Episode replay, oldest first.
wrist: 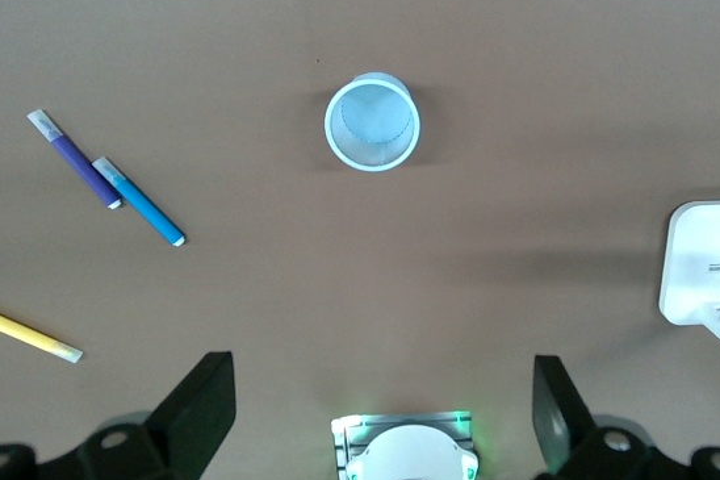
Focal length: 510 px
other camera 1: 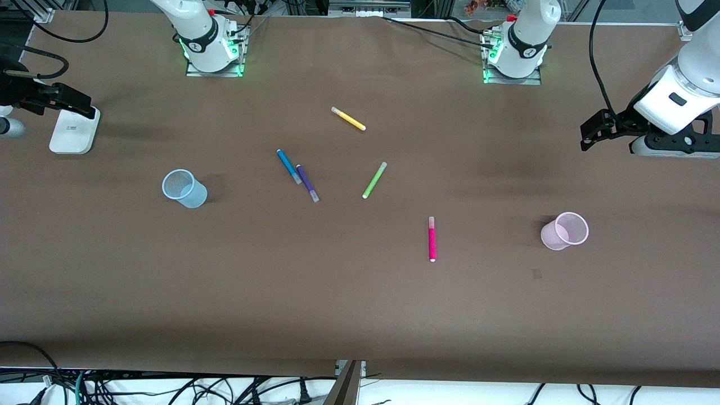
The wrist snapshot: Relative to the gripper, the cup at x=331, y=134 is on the left.
